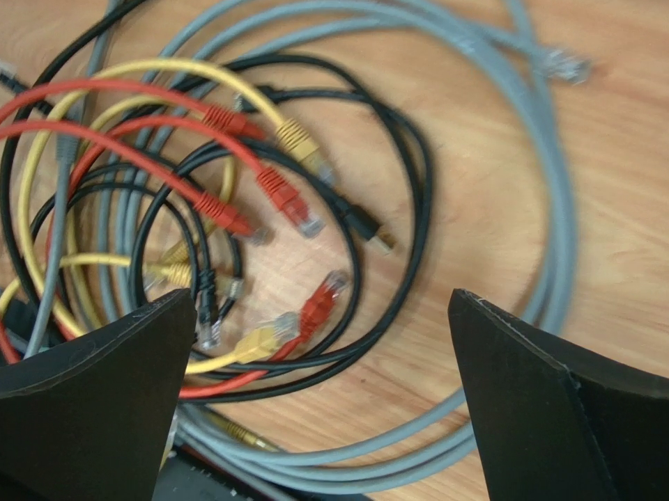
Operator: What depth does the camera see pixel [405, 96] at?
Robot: 0.251m
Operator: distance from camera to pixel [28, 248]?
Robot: 0.271m
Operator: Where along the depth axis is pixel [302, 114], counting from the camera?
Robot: 0.264m
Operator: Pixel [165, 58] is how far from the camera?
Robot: 0.273m
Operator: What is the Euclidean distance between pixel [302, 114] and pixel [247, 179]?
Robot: 0.051m
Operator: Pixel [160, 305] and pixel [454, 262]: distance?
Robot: 0.168m
